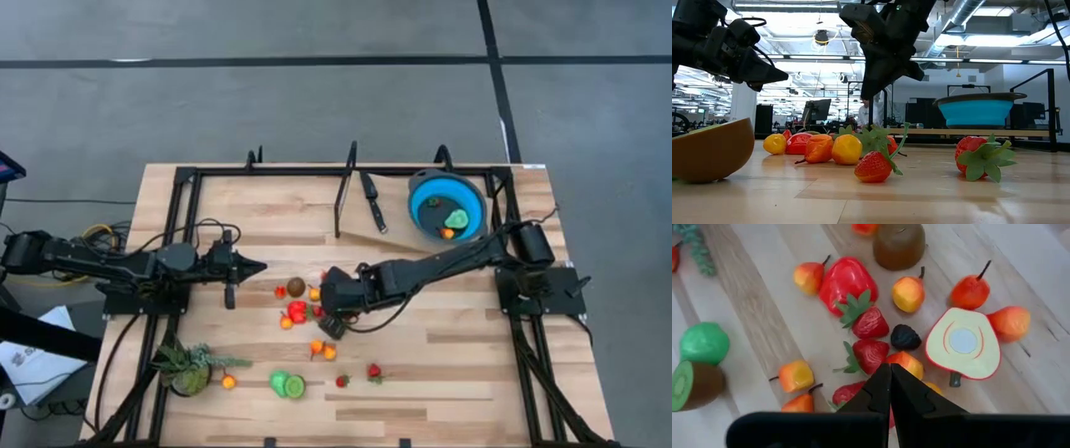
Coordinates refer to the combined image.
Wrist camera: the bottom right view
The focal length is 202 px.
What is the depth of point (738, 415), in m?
0.211
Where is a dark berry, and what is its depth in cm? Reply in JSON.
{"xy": [905, 337], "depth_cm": 17.4}
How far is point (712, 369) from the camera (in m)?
0.202
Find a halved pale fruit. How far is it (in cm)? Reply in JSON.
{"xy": [963, 343], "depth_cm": 15.8}
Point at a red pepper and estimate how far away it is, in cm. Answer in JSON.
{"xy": [846, 277], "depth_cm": 18.6}
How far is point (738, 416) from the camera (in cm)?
21.1
